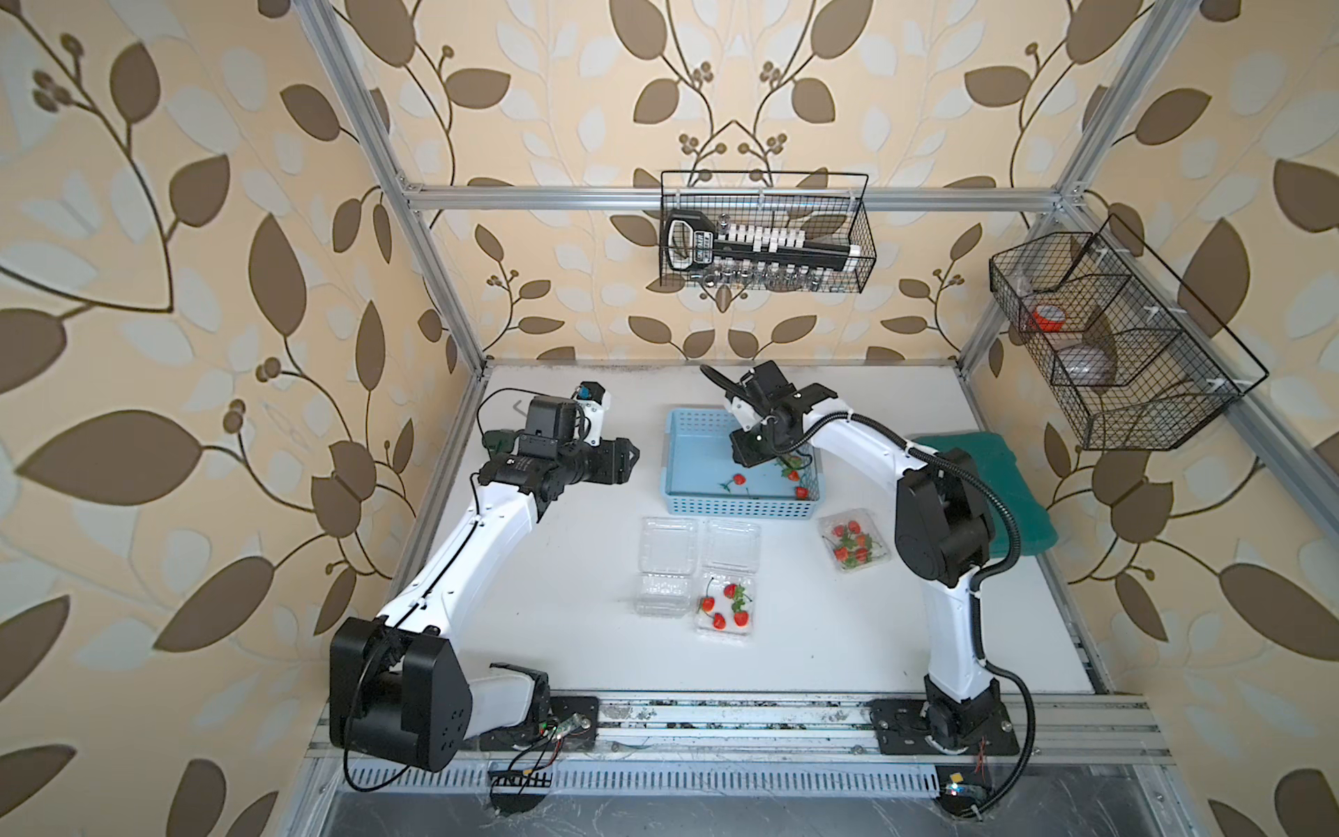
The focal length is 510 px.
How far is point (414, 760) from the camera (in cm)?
41.5
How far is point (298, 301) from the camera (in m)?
0.734
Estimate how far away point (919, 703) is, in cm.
76.9
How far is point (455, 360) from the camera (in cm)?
121.9
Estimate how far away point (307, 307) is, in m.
0.736
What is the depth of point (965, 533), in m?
0.562
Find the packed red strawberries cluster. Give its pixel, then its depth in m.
(854, 549), 0.925 m
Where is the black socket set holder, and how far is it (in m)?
(739, 255), 0.867 m
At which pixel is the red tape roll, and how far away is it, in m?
(1052, 326), 0.842 m
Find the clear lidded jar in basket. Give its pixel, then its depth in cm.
(1071, 362), 73.5 cm
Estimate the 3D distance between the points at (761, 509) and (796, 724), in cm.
33.8
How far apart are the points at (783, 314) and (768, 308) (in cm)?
4.2
